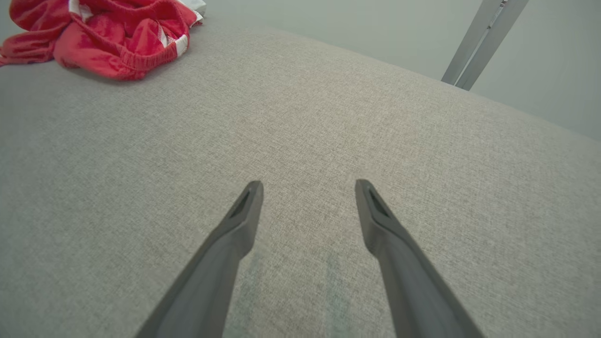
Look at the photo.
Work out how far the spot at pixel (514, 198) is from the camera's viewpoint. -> about 18.9 centimetres
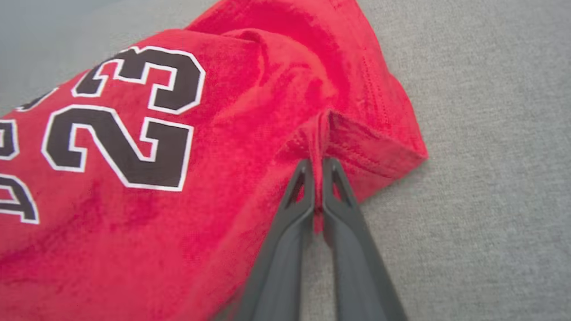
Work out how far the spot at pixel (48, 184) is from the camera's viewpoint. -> about 17.0 centimetres
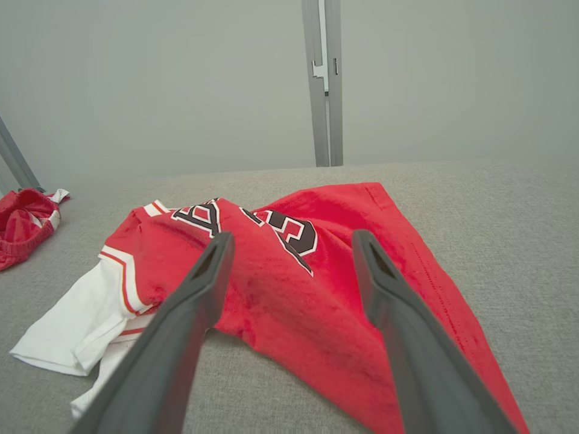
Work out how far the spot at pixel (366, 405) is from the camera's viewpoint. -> about 18.2 centimetres
